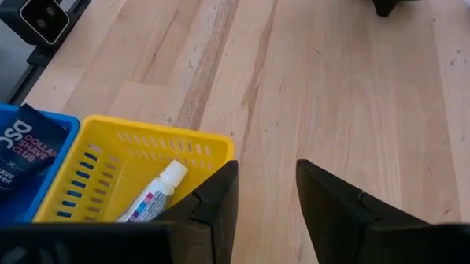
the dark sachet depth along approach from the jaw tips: 72 mm
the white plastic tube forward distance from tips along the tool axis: 61 mm
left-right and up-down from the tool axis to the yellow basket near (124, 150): 109 mm to the left, then 37 mm down
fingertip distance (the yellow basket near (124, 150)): 151 mm
